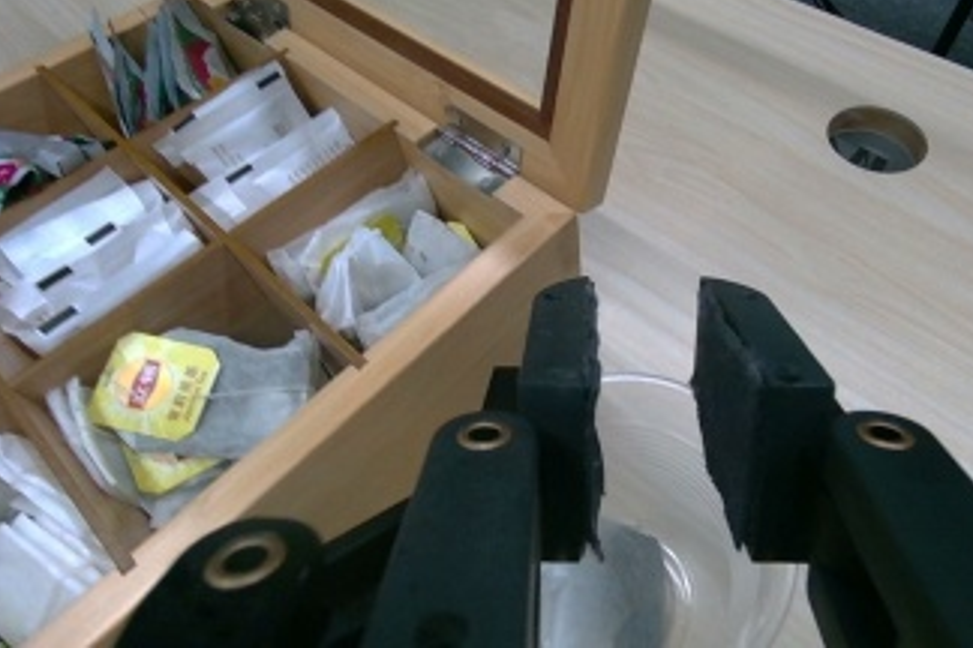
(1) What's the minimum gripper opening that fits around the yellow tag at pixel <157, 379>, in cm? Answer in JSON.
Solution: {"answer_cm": 3.2}
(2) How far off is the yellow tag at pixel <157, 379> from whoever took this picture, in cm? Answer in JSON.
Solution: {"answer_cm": 19.3}
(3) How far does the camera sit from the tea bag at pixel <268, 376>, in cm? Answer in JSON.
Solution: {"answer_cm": 19.3}
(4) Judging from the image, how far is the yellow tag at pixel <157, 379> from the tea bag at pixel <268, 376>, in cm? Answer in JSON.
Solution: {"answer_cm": 3.3}
